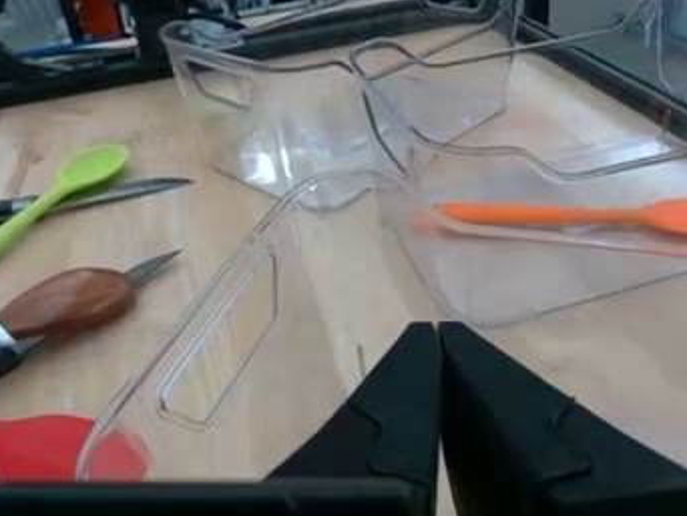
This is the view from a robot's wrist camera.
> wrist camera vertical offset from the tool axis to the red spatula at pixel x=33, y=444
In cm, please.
12.6 down
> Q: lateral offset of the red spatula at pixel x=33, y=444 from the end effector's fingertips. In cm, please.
15.6 to the left
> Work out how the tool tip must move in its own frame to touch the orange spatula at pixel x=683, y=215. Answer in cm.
17.9 to the right, 6.8 down, 27.3 forward
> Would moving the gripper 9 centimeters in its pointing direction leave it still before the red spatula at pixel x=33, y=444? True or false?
true
